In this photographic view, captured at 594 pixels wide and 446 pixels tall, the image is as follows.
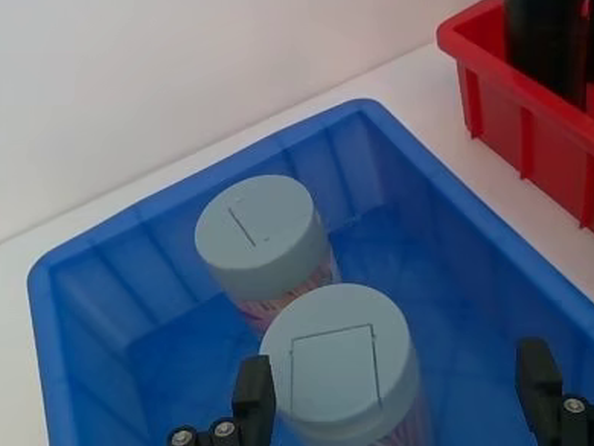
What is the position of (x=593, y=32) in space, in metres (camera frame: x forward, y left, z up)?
(0.324, -0.172, 0.111)

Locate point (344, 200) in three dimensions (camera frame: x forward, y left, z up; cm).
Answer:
(31.7, -2.6, 1.2)

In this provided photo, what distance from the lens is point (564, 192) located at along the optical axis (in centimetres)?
29.0

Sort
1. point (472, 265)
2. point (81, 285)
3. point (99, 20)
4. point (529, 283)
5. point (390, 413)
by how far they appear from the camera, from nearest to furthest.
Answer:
point (390, 413), point (529, 283), point (472, 265), point (81, 285), point (99, 20)

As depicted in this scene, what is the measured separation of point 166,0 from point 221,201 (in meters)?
0.165

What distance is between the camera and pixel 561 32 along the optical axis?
0.264 metres

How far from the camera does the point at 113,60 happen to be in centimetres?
35.6

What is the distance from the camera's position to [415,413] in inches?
7.60

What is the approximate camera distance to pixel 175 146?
40.8 centimetres

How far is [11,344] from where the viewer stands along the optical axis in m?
0.342

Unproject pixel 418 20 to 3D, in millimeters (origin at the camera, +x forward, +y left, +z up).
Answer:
(420, -88, 147)

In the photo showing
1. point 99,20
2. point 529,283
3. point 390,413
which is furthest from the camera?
point 99,20

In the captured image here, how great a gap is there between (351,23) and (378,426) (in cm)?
29.8

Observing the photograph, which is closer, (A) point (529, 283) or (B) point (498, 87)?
(A) point (529, 283)

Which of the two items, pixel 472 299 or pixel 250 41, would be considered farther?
pixel 250 41

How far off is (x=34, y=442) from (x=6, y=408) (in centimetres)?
2.7

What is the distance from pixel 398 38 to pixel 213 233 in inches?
10.20

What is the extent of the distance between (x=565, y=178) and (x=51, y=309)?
23.3 centimetres

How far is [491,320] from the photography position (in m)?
0.259

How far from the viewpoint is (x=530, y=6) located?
25.8 centimetres

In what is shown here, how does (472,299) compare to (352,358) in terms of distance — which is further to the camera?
(472,299)

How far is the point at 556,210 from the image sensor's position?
30.0 centimetres
